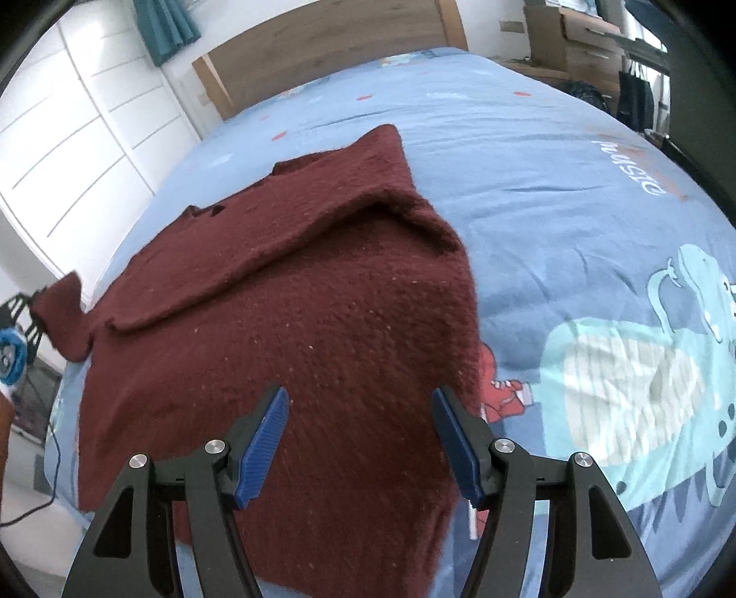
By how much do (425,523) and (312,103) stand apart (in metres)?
0.915

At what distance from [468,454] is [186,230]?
41.2 cm

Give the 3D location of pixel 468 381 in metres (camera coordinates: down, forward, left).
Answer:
(0.030, 0.118, -0.047)

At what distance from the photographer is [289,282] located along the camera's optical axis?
0.205 metres

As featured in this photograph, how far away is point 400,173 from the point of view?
21.2cm

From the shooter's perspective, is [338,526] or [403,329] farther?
[403,329]

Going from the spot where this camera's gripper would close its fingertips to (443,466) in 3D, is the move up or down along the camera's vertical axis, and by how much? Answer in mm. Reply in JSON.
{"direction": "down", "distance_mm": 31}

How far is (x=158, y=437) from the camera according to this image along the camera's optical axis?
16.4 cm

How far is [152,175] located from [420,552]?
1646 millimetres

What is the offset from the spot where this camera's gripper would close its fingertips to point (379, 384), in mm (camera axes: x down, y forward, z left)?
(-1, 12, -7)

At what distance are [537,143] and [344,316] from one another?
1.044 feet

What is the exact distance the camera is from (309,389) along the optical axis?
151 mm

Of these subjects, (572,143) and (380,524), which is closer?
(380,524)

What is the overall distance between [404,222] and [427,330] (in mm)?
94

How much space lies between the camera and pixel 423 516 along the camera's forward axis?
0.320 ft

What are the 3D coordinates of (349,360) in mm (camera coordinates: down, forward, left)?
(25, 153, 7)

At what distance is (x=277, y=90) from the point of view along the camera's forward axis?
1.169m

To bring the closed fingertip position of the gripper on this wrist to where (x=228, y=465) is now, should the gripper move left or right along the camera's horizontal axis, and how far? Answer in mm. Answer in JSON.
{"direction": "left", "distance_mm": 40}

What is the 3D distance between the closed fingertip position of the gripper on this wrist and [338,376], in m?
0.026

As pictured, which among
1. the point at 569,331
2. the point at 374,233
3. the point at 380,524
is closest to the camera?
the point at 380,524

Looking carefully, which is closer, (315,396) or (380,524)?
(380,524)

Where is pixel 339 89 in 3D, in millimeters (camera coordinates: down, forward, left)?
(-717, 695, 75)

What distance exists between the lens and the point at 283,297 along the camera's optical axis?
0.197 metres

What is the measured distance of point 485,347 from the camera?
0.147m

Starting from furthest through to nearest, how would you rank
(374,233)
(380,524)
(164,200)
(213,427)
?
(164,200), (374,233), (213,427), (380,524)

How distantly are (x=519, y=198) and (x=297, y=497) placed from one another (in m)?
0.268

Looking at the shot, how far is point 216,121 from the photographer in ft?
4.312
